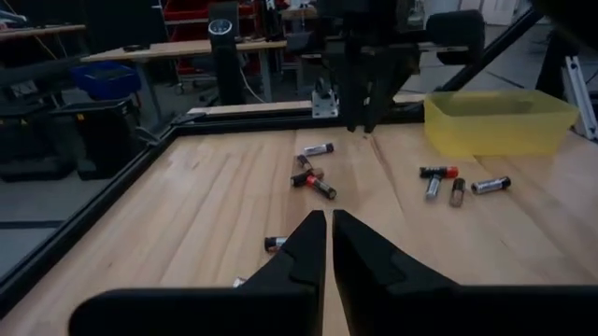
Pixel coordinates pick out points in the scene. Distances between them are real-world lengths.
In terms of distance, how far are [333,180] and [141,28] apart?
4.087m

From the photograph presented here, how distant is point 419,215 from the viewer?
1.156 ft

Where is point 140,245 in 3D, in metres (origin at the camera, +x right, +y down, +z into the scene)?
(-0.183, 0.085, 0.344)

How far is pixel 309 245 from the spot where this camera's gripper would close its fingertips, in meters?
0.035

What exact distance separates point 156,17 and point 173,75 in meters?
0.681

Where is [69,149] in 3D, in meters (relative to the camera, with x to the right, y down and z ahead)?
(-1.794, -0.163, 2.320)

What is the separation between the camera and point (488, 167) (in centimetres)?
43.4

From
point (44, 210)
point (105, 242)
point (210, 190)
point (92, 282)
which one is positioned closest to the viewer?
point (92, 282)

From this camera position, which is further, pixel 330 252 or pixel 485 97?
pixel 485 97

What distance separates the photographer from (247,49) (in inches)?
103.22

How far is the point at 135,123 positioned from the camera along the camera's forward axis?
232.6 centimetres

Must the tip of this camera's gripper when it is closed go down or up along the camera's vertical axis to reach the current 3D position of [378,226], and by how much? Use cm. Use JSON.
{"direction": "down", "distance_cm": 4.4}

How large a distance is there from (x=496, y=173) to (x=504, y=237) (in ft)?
0.459

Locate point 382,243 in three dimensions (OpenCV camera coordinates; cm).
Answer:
(2.1, 1.8, 7.7)

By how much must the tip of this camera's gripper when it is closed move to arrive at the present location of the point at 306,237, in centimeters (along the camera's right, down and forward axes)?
(-0.9, -0.1, -2.9)

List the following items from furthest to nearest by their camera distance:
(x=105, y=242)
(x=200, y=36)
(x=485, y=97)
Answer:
1. (x=200, y=36)
2. (x=485, y=97)
3. (x=105, y=242)

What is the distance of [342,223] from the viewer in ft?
0.298

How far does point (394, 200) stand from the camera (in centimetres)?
38.1

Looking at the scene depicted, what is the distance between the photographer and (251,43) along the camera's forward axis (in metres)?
2.660

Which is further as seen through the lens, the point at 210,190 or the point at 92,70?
the point at 92,70

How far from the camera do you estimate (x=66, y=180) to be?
7.352 feet

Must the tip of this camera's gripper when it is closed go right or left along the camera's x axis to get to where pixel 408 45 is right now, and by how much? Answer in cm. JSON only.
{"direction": "right", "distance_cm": 8.6}

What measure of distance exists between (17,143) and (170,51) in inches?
53.25

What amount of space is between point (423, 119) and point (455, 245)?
34.6cm

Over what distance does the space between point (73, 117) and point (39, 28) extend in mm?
1874

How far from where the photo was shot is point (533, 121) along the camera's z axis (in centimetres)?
43.2

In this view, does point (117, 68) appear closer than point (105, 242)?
No
